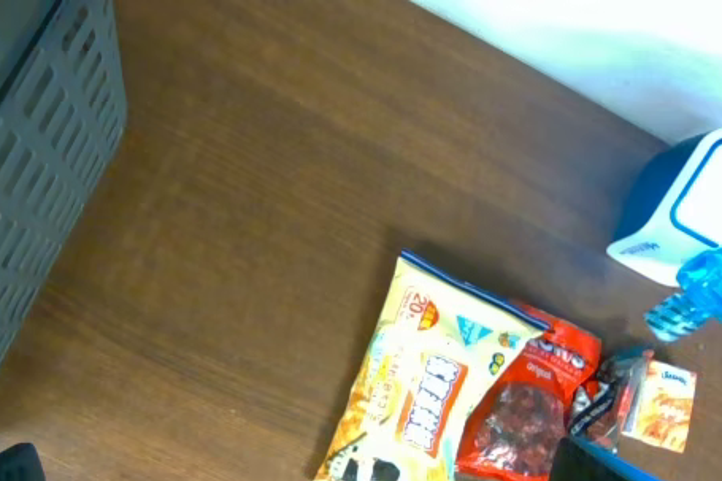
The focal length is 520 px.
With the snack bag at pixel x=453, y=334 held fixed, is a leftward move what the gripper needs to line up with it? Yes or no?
No

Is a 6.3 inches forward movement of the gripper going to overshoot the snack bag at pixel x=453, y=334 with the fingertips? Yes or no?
No

